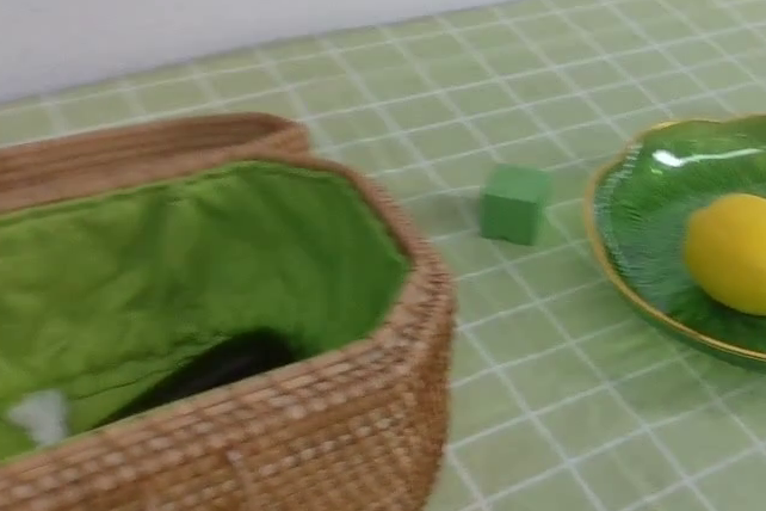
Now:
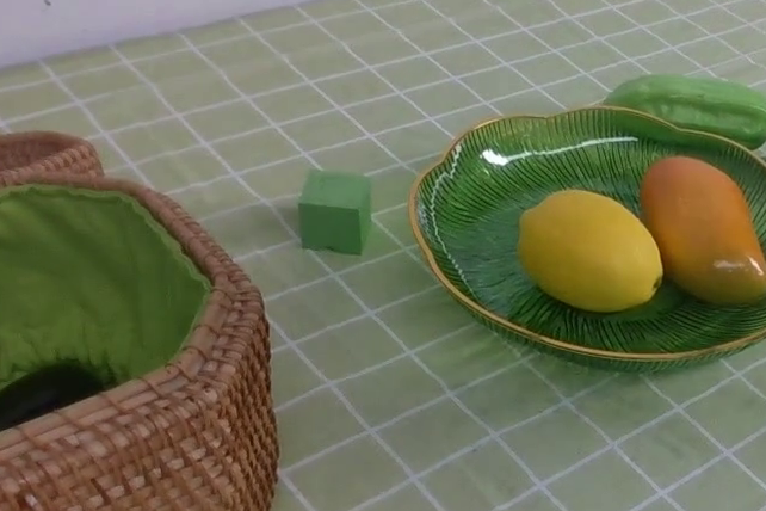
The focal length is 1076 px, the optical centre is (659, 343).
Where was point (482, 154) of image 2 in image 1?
[657, 155]
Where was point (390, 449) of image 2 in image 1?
[548, 434]
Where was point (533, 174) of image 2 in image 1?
[703, 177]
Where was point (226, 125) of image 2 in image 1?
[416, 116]
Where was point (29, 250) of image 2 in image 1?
[243, 224]
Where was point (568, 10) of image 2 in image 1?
[744, 16]
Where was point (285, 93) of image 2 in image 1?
[472, 88]
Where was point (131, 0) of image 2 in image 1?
out of view
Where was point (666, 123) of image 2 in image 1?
out of view
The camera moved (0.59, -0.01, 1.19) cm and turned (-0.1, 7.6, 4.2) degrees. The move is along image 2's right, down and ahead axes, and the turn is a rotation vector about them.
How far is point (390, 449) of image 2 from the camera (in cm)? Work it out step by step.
Match in image 1: (548, 434)
Lens distortion: small
Without the rotation = (548, 434) rotated by (0.1, -7.6, -4.2) degrees = (408, 448)
Shift in x = 408 − 390 = 18 px
Pixels from centre = 408 − 659 = -251 px
Depth = (focal length × move right − pixels from centre × move ahead) / shift = (1076 × 0.59 − (-251) × 1.19) / 18 = (634.84 − (-298.69)) / 18 = 933.53 / 18 = 51.9 cm
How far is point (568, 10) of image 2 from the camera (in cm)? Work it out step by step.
Match in image 1: (744, 16)
Lens distortion: small
Without the rotation = (744, 16) rotated by (0.1, -7.6, -4.2) degrees = (577, 14)
Shift in x = 577 − 568 = 9 px, too small to triangulate
Estimated depth ≈ 89.3 cm
